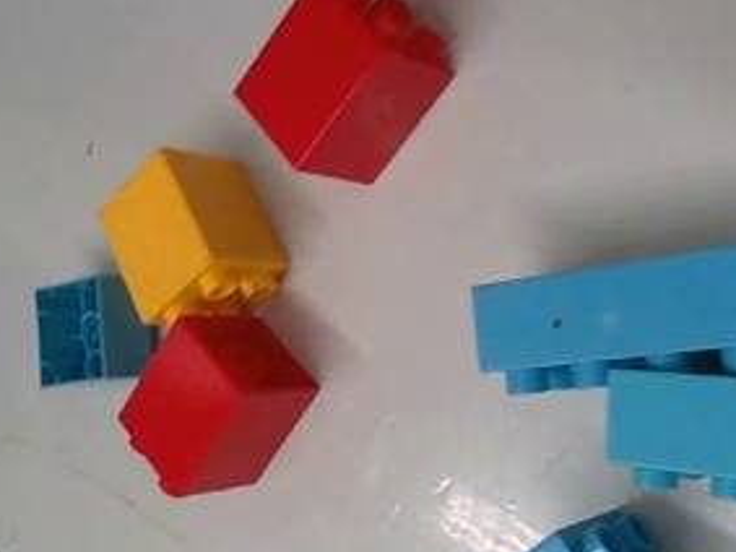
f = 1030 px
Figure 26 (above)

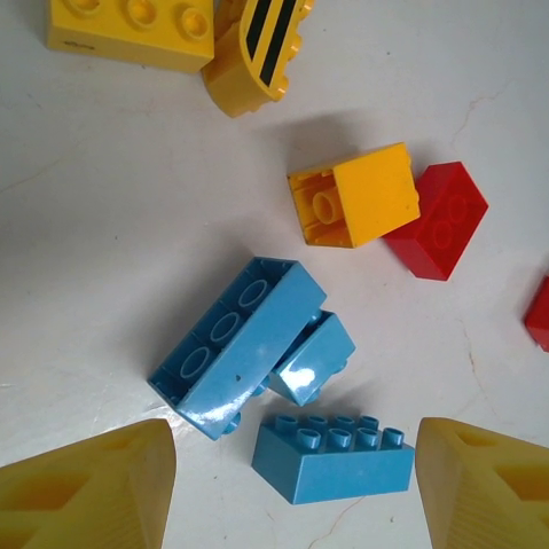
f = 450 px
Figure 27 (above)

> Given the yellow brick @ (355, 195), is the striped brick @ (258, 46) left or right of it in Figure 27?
left
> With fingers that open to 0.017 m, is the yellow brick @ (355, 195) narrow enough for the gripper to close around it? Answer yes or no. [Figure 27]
no
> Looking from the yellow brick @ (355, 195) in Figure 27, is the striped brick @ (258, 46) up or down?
up
